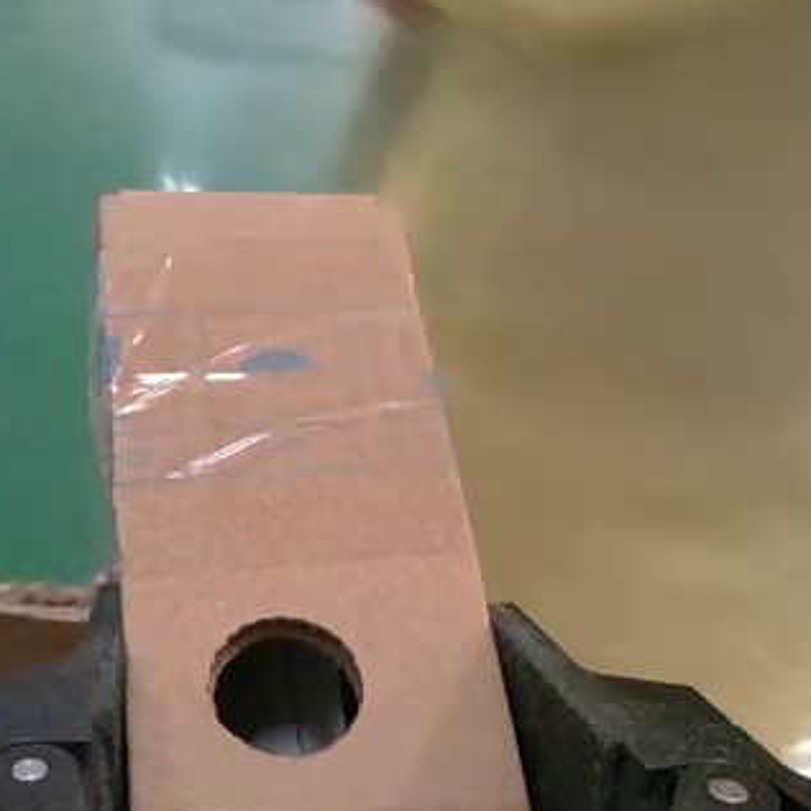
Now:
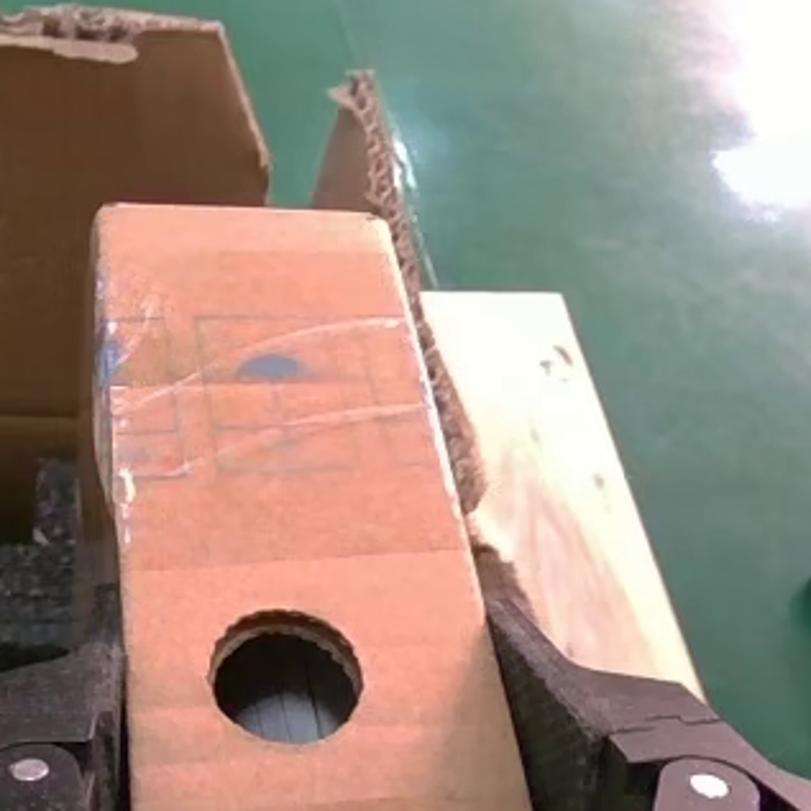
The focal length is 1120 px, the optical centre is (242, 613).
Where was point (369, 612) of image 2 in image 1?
moved
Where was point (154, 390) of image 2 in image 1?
moved
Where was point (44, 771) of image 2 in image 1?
on the gripper
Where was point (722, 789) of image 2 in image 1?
on the gripper
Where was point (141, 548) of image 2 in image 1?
moved
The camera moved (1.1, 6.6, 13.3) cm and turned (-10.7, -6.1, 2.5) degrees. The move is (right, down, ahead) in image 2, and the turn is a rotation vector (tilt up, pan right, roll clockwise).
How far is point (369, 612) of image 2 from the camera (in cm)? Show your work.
In image 1: it moved, so can't triangulate
Depth by eye ≈ 14.9 cm
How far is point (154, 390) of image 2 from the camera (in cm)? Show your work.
In image 1: it moved, so can't triangulate
Depth by eye ≈ 16.3 cm
